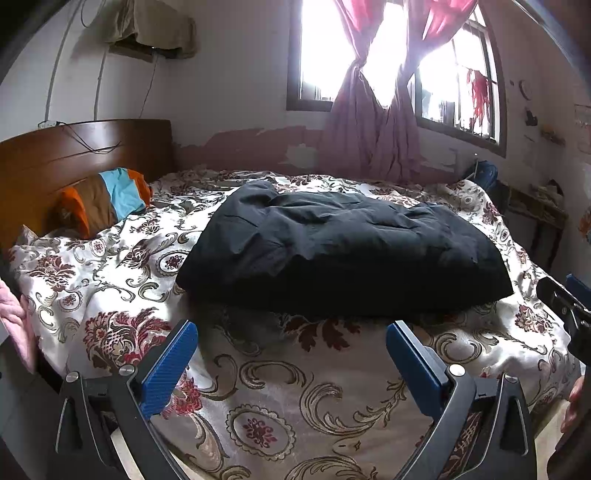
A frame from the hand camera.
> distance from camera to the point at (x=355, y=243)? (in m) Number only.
0.272
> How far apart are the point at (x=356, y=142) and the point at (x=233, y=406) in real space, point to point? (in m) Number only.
1.508
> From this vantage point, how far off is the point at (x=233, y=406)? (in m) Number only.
0.202
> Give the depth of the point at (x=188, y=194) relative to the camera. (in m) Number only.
1.109
